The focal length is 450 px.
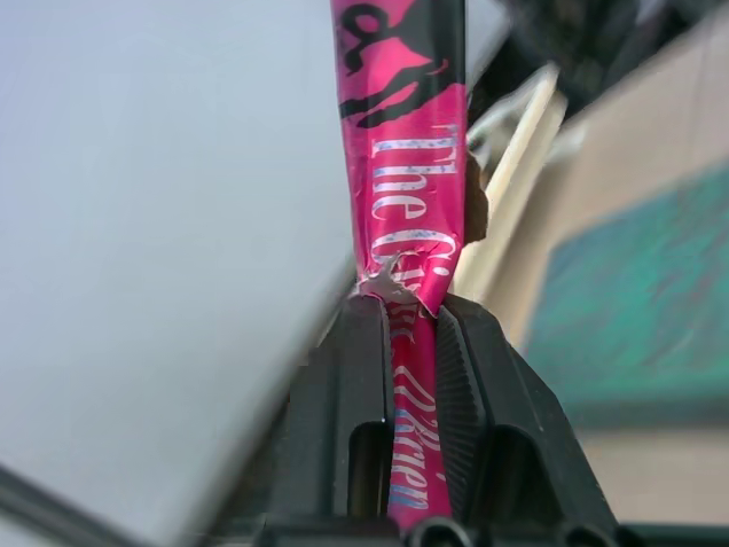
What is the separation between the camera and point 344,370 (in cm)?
6.8

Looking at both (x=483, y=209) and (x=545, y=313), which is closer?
(x=483, y=209)

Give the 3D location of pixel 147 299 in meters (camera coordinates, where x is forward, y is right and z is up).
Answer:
(0.546, -0.264, -0.032)

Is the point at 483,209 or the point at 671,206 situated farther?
the point at 671,206

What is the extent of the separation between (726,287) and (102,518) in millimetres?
632

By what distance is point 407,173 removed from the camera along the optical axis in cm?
9.1

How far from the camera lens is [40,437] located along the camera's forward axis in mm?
497

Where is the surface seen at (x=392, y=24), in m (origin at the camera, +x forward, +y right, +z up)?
(0.087, 0.005, 0.048)

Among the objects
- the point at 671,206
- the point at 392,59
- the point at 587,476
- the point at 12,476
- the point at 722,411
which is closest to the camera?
the point at 587,476

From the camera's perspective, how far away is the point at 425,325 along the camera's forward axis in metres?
0.094

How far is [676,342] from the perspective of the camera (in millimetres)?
218

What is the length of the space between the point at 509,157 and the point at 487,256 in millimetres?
125

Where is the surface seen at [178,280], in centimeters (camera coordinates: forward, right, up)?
(56.1, -23.2, -0.9)

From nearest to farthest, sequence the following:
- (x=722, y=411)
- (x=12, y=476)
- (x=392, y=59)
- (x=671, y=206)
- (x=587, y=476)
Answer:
(x=587, y=476)
(x=392, y=59)
(x=722, y=411)
(x=671, y=206)
(x=12, y=476)

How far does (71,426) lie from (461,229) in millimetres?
576

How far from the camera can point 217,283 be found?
581 millimetres

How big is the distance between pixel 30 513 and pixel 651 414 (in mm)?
590

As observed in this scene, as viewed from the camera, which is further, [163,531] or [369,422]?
[163,531]

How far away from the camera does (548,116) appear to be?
518 millimetres

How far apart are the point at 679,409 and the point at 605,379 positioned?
35mm

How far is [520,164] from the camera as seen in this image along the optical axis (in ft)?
1.519

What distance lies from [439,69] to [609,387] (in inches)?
8.55

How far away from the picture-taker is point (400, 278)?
9.3 cm
